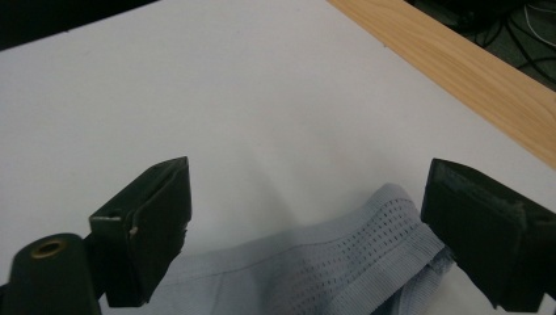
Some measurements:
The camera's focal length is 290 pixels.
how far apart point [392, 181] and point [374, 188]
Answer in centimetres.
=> 1.4 centimetres
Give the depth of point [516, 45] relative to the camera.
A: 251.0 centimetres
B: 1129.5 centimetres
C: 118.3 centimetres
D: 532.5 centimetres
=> C
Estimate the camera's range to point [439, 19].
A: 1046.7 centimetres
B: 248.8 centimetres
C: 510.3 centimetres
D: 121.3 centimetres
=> D
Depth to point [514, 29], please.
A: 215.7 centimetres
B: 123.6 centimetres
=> B
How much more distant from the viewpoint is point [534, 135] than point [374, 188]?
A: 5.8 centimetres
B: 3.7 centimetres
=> B
